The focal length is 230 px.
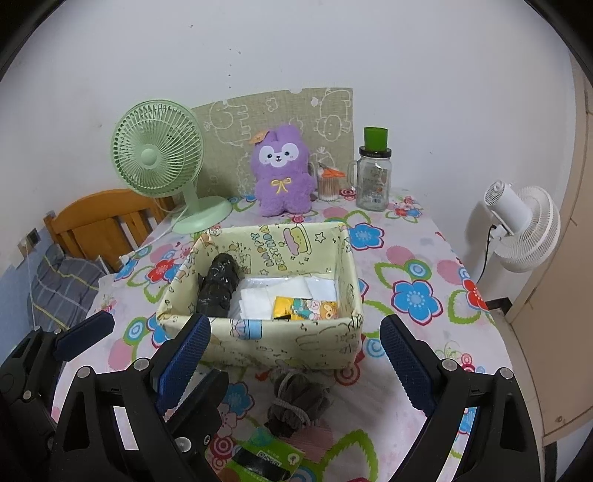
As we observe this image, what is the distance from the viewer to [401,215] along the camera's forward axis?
0.475m

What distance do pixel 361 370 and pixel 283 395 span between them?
0.094 metres

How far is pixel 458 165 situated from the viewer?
52.4 centimetres

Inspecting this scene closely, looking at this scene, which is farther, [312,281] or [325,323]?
[312,281]

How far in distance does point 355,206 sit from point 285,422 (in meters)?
0.469

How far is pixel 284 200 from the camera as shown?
493 millimetres

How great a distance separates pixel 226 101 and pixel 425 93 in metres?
0.524

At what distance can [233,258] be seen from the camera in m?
0.323

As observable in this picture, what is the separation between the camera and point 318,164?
0.576m

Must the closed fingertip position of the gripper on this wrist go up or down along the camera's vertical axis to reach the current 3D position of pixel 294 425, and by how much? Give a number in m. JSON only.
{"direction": "down", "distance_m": 0.114}

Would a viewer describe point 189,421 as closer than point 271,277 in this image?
Yes

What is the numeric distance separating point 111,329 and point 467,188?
2.841ft

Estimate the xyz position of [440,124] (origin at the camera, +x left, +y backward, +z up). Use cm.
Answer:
(-40.3, -46.0, 35.9)

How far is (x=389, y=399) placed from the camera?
19.2cm

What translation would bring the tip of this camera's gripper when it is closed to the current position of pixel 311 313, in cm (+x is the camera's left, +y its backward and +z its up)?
(-1.7, -10.8, -2.7)

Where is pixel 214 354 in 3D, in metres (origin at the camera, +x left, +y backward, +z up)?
(0.087, -0.219, -0.108)

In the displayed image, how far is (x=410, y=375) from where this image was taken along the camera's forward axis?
74mm

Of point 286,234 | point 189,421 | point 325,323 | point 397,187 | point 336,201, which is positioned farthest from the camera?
point 397,187

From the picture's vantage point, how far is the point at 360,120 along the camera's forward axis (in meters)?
0.493

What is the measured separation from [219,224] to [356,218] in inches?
12.52

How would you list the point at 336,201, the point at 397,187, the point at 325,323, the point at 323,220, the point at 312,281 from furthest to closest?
the point at 397,187 > the point at 336,201 > the point at 323,220 > the point at 312,281 > the point at 325,323

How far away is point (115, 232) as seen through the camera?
70.6cm

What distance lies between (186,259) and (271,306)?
0.118 metres

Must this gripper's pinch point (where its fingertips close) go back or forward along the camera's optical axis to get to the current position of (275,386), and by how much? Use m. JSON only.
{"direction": "forward", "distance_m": 0.072}

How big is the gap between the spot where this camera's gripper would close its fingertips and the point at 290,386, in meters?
0.107

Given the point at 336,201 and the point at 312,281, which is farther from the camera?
the point at 336,201

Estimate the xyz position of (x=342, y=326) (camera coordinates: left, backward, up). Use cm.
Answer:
(-3.7, -17.1, -5.7)
